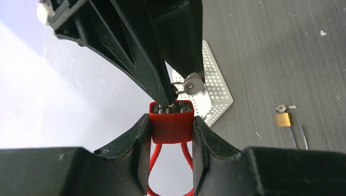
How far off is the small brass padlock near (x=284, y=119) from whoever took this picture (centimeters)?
34.1 cm
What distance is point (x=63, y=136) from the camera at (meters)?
0.612 m
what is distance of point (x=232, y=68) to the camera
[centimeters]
50.6 cm
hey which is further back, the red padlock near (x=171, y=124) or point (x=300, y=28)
point (x=300, y=28)
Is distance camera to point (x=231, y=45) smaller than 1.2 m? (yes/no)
yes
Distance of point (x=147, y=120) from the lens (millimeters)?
127 mm
